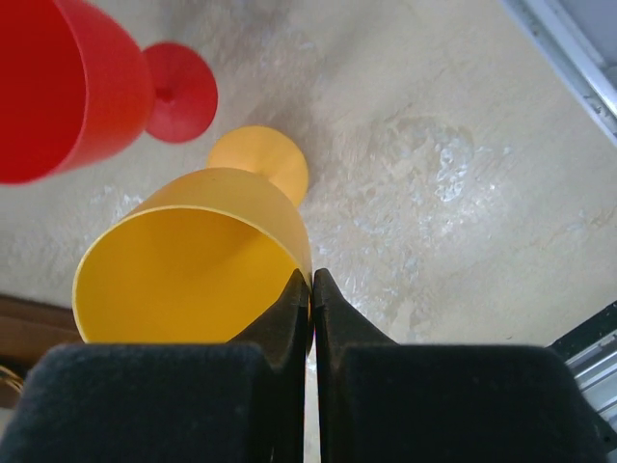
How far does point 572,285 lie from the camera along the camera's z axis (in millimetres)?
315

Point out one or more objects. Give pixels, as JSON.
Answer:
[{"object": "yellow wine glass", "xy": [184, 259]}]

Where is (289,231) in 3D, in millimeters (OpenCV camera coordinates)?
(-9, -2, 137)

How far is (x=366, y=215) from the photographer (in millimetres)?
313

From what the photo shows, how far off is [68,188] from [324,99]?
23.6 cm

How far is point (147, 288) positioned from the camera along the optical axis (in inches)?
6.27

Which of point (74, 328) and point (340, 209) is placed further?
point (74, 328)

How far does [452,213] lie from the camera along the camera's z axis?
1.002 ft

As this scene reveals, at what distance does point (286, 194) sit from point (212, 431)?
0.26 metres

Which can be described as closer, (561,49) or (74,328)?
(561,49)

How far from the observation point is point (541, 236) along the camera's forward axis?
0.30 m

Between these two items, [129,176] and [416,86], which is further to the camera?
[129,176]

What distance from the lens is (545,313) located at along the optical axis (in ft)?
1.07

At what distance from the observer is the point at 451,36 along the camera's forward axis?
266 millimetres

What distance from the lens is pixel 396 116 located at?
0.938 feet

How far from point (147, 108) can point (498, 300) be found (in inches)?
11.99

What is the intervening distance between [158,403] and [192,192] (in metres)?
0.10

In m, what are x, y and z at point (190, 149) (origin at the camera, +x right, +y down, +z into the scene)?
(-0.102, -0.071, 0.309)
